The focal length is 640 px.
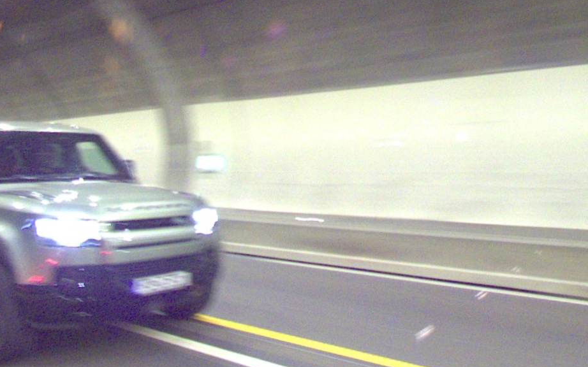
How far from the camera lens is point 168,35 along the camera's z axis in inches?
690

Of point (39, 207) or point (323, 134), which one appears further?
point (323, 134)

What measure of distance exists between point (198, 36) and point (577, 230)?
10.5m

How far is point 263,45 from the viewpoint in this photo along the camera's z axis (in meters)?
15.8

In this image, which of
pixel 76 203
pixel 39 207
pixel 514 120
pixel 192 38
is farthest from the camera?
pixel 192 38

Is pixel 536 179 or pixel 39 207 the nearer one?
pixel 39 207

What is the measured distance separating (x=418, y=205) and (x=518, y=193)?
2.23 metres

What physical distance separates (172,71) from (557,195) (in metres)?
11.4

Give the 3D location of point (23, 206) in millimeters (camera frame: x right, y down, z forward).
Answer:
(-2604, 216, 6205)

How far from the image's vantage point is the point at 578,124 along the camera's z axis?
11666mm

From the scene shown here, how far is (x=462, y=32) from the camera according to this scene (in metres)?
12.4

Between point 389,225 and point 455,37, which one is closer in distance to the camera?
point 455,37

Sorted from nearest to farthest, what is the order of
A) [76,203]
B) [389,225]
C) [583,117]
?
[76,203] → [583,117] → [389,225]

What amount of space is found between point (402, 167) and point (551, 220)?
3.57m

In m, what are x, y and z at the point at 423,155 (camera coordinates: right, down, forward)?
(2.86, -0.60, 13.92)

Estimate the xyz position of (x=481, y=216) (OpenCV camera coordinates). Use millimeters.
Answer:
(3797, 638, 12808)

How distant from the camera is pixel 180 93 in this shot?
18960mm

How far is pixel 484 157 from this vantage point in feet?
42.5

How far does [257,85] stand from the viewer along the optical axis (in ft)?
55.0

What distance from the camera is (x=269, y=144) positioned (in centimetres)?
1711

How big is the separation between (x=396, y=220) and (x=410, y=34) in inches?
156

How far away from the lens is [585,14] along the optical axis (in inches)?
431

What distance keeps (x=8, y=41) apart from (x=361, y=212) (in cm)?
1506
